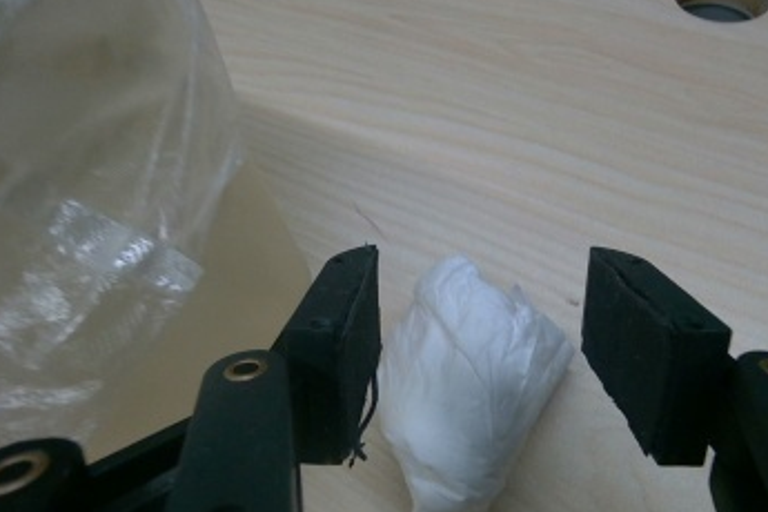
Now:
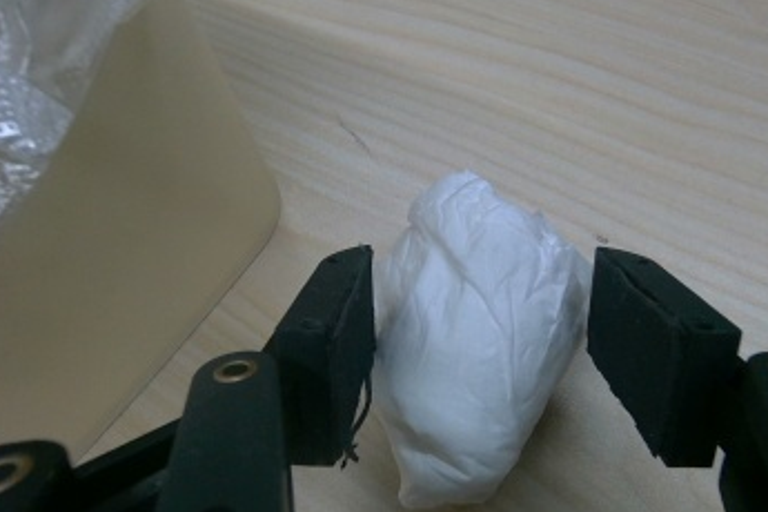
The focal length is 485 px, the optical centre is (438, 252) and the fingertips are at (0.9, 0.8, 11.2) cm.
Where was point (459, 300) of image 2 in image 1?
[452, 363]
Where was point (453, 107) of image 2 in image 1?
[449, 193]
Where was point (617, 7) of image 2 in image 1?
[585, 100]
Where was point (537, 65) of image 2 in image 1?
[518, 153]
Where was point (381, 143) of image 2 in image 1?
[391, 226]
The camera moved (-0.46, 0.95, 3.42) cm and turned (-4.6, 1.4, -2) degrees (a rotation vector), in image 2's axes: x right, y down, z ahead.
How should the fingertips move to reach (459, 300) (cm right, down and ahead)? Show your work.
Same point in image 1: (452, 363)
Lens distortion: small
With the camera's turn undone = (452, 363) rotated by (4.6, -1.4, 2) degrees = (437, 323)
Parallax in y = 323 - 300 = 23 px
Pixels from centre = 323 - 252 = 71 px
Depth = (focal length × move down - pixels from centre × move ahead) / parallax = (485 × 0.95 - 71 × 3.42) / 23 = (460.75 - 242.82) / 23 = 217.93 / 23 = 9.5 cm
Right of the camera = (x - centre x) × depth / focal length = (459 - 438) × 9.5 / 485 = 0.4 cm
Down from the camera = (y - centre y) × depth / focal length = (300 - 252) × 9.5 / 485 = 0.9 cm
From the fingertips = (right, down, depth) - fingertips = (0.4, 0.9, 9.5) - (0.9, 0.8, 11.2) = (-0.5, 0.1, -1.7) cm
Is that point where the fingertips would close? yes
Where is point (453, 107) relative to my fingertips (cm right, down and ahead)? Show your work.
Same point in image 1: (449, 193)
Lens distortion: small
With the camera's turn undone = (449, 193) rotated by (4.6, -1.4, 2) degrees = (440, 153)
Parallax in y = 153 - 107 = 46 px
Pixels from centre = 153 - 252 = -99 px
Depth = (focal length × move down - pixels from centre × move ahead) / parallax = (485 × 0.95 - (-99) × 3.42) / 46 = (460.75 - (-338.58)) / 46 = 799.33 / 46 = 17.4 cm
Right of the camera = (x - centre x) × depth / focal length = (453 - 438) × 17.4 / 485 = 0.5 cm
Down from the camera = (y - centre y) × depth / focal length = (107 - 252) × 17.4 / 485 = -5.2 cm
From the fingertips = (right, down, depth) - fingertips = (0.5, -5.2, 17.4) - (0.9, 0.8, 11.2) = (-0.4, -6.0, 6.2) cm
Is that point where the fingertips would close? no
